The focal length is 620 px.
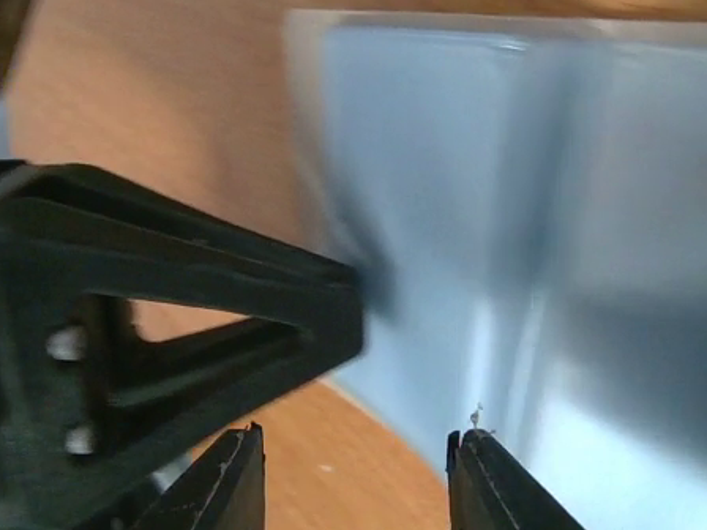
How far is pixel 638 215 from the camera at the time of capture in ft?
0.332

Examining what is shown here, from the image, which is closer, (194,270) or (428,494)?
(194,270)

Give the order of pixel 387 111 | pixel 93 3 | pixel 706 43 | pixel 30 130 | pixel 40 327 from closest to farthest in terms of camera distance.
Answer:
pixel 706 43, pixel 40 327, pixel 387 111, pixel 93 3, pixel 30 130

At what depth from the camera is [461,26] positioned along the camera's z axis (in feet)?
0.419

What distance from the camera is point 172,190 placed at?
0.811ft

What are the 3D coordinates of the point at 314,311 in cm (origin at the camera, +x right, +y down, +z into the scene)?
(-0.8, 1.0, 13.6)

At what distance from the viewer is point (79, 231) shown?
11.5cm

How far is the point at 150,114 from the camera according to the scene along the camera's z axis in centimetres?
25.1

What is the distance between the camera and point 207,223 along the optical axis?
0.149 metres

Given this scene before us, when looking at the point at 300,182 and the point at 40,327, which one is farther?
the point at 300,182

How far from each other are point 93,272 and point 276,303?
3.7cm

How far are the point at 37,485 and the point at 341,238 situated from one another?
0.086 meters

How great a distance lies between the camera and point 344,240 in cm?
15.8

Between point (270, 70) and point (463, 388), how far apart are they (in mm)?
108

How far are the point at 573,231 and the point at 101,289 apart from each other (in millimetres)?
87

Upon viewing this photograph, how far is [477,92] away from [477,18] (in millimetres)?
21

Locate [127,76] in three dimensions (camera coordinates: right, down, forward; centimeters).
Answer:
(-9.7, -8.1, 26.2)

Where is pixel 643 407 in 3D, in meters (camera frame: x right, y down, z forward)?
(0.049, 0.024, 0.106)

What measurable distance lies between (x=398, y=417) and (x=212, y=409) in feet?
0.153

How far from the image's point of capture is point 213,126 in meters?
0.214

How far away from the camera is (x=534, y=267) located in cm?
11.7

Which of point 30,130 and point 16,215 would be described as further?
point 30,130

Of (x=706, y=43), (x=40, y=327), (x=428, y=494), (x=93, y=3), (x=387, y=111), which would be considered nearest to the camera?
(x=706, y=43)
